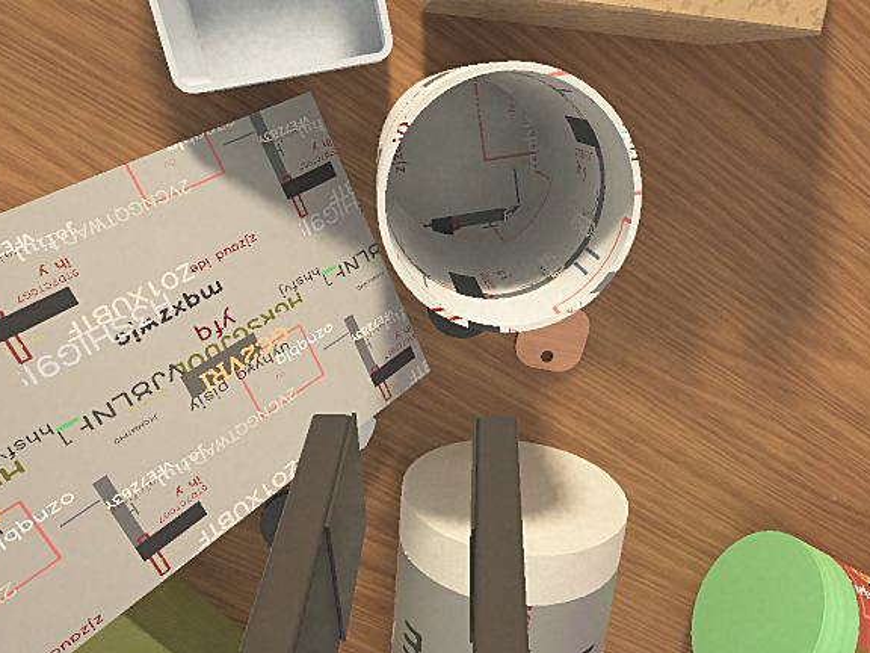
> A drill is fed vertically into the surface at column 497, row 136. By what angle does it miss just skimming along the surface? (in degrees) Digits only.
90
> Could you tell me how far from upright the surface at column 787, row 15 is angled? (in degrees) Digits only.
90
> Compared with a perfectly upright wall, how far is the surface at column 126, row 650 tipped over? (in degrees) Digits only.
90
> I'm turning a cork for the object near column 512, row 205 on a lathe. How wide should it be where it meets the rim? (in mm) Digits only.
46
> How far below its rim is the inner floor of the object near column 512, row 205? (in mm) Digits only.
81
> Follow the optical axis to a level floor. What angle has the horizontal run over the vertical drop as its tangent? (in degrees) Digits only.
19
